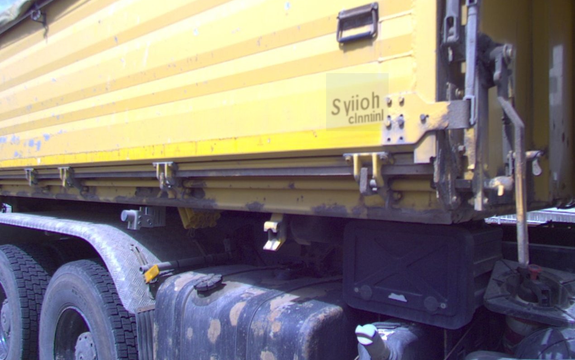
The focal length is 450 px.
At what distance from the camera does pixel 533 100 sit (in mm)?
1222

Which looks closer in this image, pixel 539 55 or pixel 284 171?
pixel 539 55

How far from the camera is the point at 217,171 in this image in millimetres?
1558

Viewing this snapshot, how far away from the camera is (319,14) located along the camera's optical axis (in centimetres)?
135

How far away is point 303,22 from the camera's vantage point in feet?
4.53

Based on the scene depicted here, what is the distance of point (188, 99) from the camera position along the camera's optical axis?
1947 millimetres

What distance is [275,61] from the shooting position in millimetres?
1492

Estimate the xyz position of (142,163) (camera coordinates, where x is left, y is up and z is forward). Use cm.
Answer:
(78, 9, 244)

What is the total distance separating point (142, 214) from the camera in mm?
2771

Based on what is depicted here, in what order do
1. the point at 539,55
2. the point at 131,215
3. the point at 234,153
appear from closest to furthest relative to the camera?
1. the point at 539,55
2. the point at 234,153
3. the point at 131,215

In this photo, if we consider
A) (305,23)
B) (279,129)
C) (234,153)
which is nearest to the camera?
(305,23)

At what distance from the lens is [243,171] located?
155 cm

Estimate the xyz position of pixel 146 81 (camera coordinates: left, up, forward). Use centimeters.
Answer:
(50, 34, 163)

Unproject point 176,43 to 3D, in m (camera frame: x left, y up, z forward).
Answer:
(0.38, 0.46, 1.58)

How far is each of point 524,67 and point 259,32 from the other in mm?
798

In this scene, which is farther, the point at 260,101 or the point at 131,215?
the point at 131,215

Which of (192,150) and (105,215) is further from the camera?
(105,215)

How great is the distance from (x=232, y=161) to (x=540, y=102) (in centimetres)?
95

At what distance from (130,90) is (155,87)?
1.36ft

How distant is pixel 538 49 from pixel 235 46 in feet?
3.67

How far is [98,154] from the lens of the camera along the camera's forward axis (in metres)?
2.34

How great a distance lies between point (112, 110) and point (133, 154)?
2.16 ft

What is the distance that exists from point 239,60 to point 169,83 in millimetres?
343
